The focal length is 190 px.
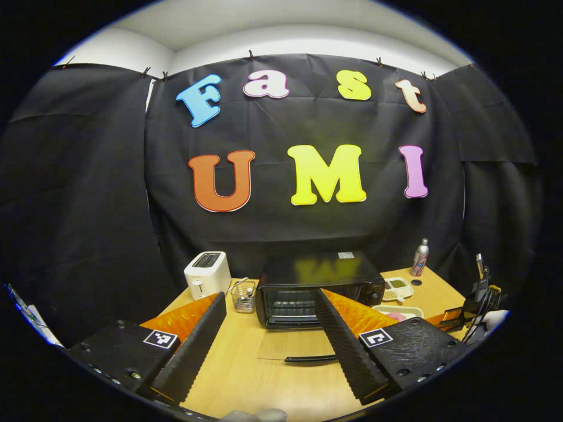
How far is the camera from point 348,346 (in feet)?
0.22

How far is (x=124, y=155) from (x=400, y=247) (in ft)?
4.42

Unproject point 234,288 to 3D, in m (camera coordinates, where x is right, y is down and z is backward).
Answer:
(-0.178, 0.334, -0.644)

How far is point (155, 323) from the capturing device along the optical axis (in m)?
0.07

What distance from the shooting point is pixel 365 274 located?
408mm

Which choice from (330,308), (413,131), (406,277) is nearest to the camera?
(330,308)

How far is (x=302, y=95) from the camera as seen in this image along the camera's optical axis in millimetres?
706

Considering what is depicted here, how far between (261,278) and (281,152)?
572mm

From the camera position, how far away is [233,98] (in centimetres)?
71.0

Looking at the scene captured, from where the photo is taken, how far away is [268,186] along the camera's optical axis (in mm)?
765

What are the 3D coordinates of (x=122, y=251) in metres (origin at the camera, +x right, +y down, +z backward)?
(-0.639, 0.182, -0.540)

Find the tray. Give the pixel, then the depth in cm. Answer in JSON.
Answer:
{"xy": [409, 309], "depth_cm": 38.6}

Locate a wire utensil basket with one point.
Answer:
(244,295)

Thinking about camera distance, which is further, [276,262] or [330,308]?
[276,262]

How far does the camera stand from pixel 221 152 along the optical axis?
0.75 metres

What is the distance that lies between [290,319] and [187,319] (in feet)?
1.43

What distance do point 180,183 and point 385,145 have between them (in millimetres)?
952

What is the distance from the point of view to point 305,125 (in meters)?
0.73

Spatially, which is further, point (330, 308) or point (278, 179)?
point (278, 179)

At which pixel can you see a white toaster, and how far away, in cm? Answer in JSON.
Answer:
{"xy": [206, 274], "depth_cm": 51.7}

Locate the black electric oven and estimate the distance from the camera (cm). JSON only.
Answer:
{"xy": [321, 284], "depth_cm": 39.1}
